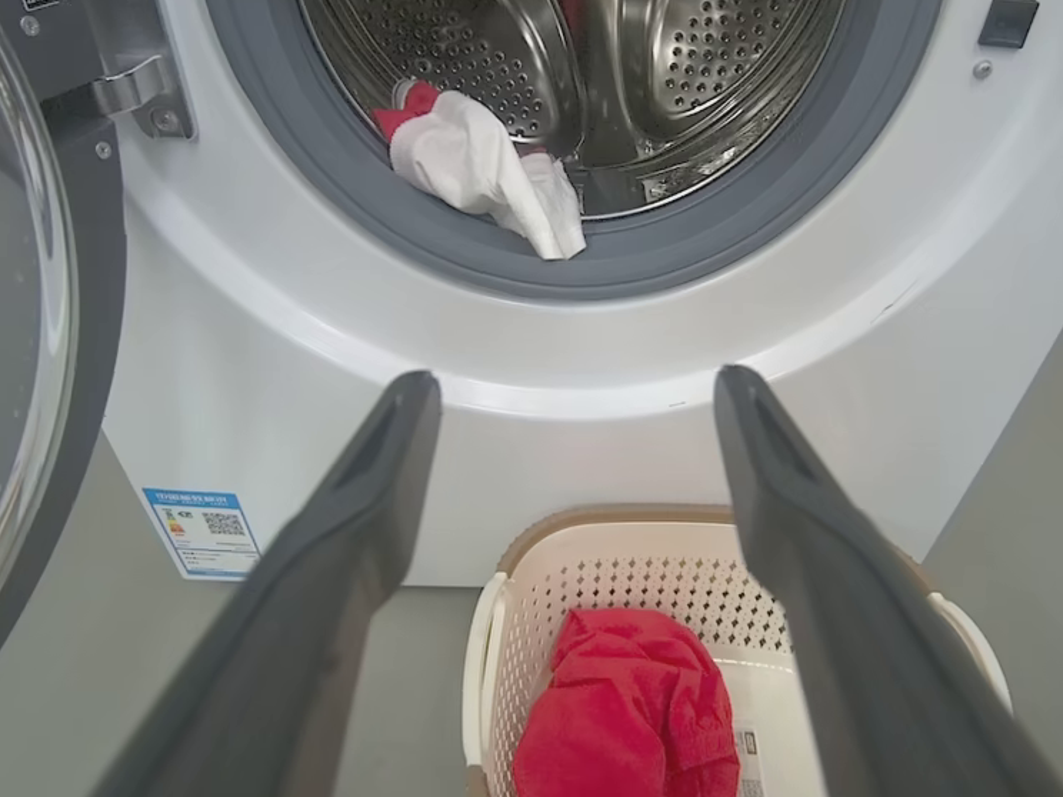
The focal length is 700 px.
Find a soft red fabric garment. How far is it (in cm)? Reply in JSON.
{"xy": [627, 732], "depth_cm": 43.3}
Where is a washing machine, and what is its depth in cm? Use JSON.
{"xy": [837, 0], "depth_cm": 34.1}
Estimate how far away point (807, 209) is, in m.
0.379
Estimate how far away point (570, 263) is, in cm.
40.5
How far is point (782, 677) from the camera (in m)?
0.546
